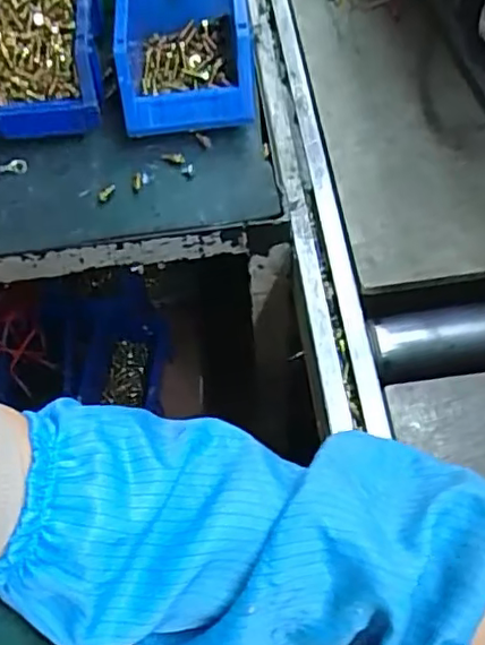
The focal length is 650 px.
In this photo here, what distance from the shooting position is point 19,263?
20.68 inches

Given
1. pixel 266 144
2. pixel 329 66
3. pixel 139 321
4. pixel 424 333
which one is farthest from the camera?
pixel 139 321

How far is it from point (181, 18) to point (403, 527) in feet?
1.735

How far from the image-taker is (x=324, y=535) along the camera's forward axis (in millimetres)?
267

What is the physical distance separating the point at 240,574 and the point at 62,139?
16.90 inches

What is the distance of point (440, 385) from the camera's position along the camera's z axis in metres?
0.470

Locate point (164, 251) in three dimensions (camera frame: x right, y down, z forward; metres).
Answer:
(-0.064, -0.057, 0.536)

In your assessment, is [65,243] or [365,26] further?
[365,26]

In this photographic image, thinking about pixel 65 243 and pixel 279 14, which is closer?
pixel 65 243

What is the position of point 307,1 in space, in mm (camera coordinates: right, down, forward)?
(65, -326, 691)

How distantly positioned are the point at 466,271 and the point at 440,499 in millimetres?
275

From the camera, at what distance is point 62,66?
1.836 ft

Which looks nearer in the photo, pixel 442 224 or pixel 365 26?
pixel 442 224

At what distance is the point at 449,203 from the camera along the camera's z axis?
21.67 inches

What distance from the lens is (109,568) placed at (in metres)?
0.249

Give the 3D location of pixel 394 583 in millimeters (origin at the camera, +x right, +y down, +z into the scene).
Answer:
(61, 104, 256)

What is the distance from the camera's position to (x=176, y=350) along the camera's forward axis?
893 millimetres

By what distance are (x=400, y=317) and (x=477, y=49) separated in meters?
0.249

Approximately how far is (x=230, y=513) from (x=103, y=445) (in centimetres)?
6.2

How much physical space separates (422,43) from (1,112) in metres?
0.395

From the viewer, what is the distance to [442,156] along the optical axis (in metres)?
0.577

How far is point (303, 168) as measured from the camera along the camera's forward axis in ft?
1.906

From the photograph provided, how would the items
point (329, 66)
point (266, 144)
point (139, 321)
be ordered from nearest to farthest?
point (266, 144)
point (329, 66)
point (139, 321)
